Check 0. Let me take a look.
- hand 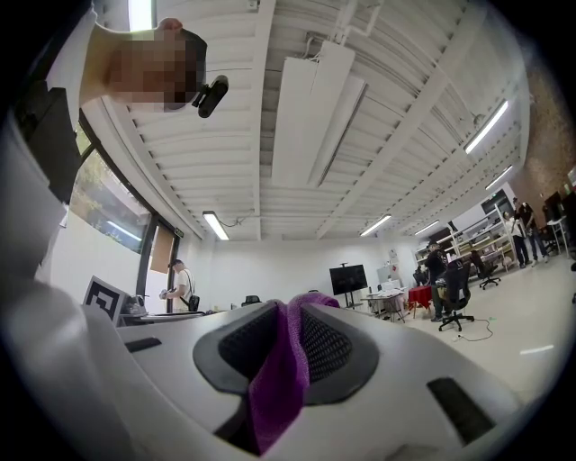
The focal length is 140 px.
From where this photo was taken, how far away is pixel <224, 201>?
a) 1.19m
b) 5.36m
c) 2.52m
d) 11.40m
c)
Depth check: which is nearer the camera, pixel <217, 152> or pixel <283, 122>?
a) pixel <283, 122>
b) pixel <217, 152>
a)
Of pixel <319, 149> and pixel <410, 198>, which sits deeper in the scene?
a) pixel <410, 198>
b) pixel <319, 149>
a)
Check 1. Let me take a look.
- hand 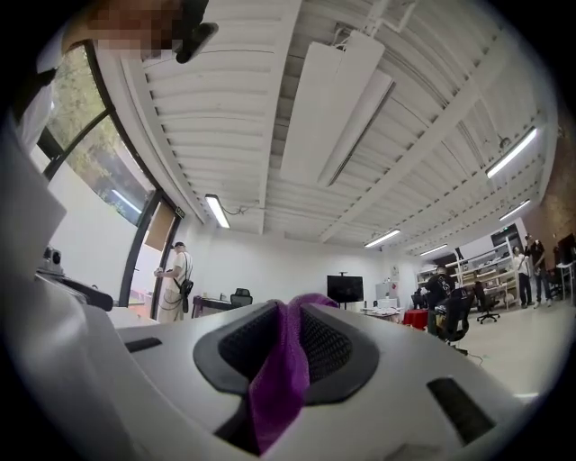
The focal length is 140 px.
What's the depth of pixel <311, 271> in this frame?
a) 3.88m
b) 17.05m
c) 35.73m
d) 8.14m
a)
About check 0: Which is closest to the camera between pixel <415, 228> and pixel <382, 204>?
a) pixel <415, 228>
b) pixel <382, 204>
b)
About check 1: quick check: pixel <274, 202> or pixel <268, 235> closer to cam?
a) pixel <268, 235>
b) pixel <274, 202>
b)
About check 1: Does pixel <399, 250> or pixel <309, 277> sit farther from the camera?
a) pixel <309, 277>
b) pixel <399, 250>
b)
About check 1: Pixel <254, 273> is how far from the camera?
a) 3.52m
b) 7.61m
a)
